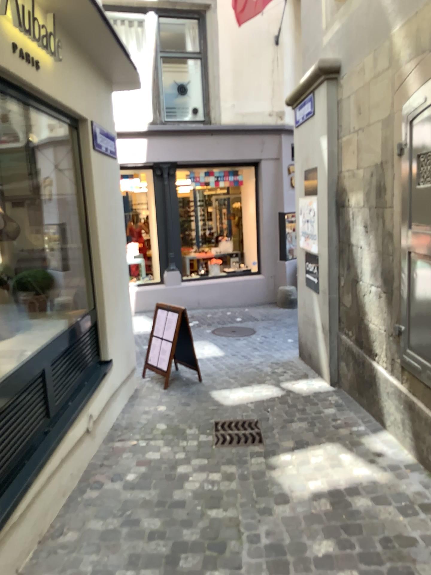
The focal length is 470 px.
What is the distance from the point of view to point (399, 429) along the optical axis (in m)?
3.21

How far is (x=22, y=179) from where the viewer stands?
144 inches

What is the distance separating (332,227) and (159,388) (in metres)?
2.36

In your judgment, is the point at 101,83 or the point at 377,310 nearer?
the point at 377,310

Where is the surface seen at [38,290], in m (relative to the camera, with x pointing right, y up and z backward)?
(-1.40, -0.03, -3.72)

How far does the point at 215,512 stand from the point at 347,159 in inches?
114

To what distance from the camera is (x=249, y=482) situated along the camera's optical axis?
2902 mm

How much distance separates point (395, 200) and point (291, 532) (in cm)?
204

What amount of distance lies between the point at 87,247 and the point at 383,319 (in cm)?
228

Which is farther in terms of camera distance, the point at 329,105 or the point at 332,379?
the point at 332,379

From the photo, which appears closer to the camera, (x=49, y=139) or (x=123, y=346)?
(x=49, y=139)

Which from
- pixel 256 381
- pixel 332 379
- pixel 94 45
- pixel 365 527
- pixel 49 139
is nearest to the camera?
pixel 365 527

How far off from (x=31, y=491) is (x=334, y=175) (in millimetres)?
3467

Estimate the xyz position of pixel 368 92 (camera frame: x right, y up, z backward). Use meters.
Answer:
(1.10, 1.40, -3.41)

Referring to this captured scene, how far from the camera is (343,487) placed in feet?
9.02

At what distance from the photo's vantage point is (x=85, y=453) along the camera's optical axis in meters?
3.13

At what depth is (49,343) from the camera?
272 cm

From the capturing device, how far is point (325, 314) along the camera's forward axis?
185 inches

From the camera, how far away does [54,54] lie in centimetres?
279

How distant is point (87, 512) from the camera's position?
8.54 feet

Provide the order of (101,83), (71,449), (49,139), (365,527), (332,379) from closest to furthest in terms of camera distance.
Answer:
(365,527), (71,449), (49,139), (101,83), (332,379)

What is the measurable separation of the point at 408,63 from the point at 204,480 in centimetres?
277

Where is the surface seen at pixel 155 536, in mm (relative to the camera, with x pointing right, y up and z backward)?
(-308, -1257, -2369)
